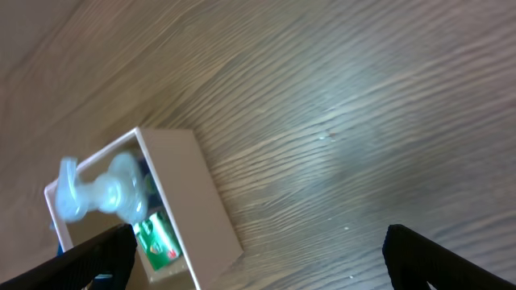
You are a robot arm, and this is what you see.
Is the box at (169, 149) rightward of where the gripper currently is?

no

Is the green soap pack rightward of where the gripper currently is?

no

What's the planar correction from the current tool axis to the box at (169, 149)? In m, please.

0.105 metres to the left; 0.066 metres down

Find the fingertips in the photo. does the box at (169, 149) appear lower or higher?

higher

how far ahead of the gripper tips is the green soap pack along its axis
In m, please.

0.218 metres

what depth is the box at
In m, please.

0.316 metres

